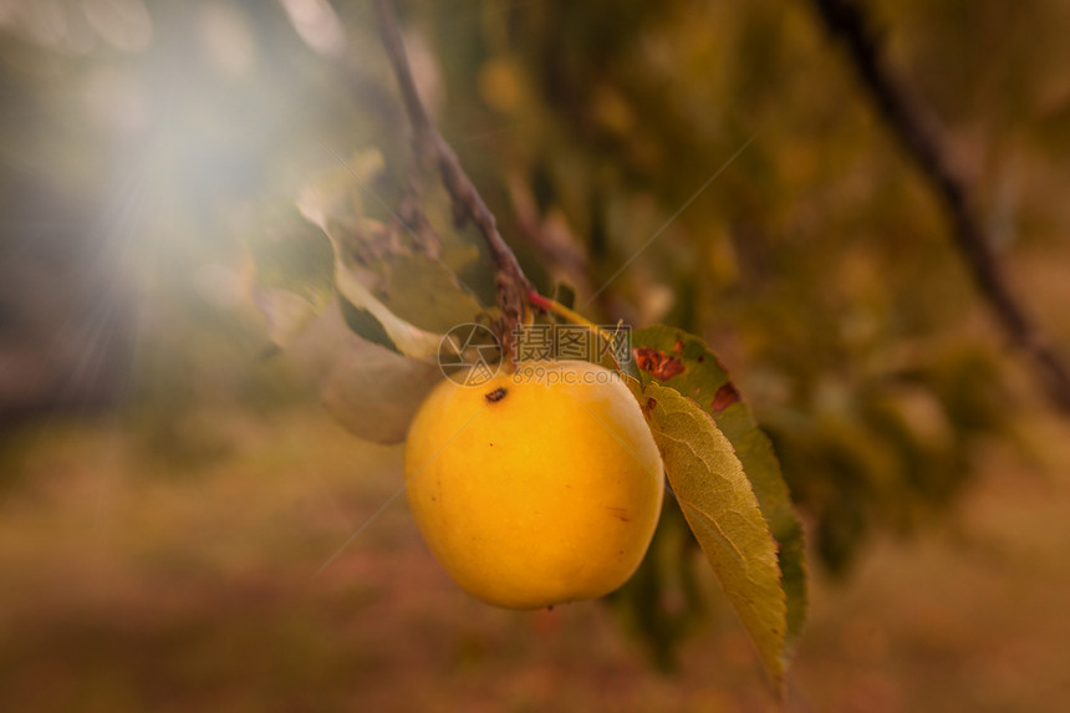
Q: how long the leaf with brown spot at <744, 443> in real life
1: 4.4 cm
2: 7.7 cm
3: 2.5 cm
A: 2: 7.7 cm
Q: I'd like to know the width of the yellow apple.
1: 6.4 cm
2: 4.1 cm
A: 1: 6.4 cm
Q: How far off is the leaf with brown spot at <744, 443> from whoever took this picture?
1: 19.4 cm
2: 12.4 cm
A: 1: 19.4 cm
